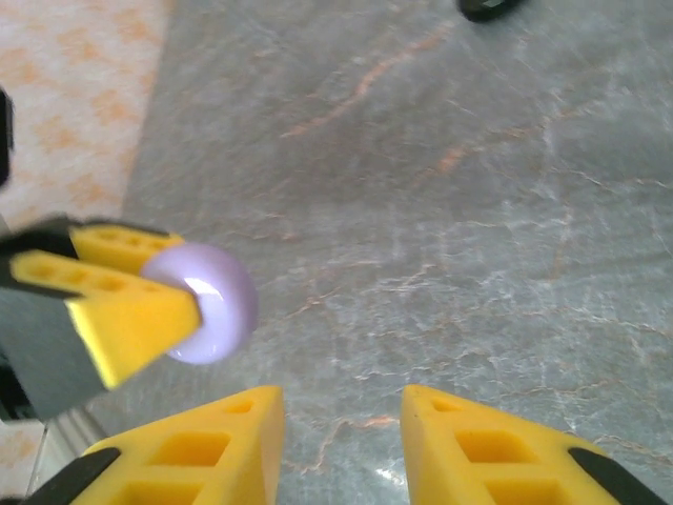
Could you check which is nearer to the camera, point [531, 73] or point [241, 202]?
Point [531, 73].
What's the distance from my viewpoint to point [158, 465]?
0.062 meters.
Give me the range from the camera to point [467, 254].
0.254 meters.
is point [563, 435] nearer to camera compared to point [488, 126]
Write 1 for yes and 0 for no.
1
